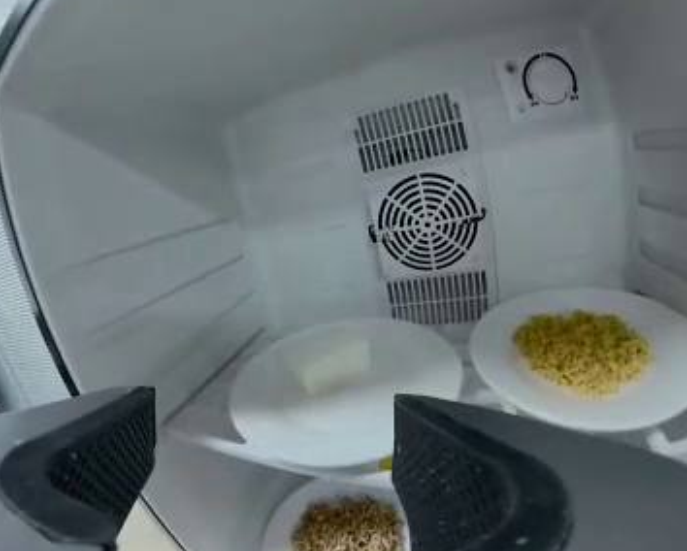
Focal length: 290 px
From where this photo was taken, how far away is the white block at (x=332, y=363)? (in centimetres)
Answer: Roughly 19.6 centimetres.
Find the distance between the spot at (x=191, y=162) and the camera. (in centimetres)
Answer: About 21.3 centimetres.
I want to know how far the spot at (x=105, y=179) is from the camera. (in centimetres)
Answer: It's roughly 13.9 centimetres from the lens.
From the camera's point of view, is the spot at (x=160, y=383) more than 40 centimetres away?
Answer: No.
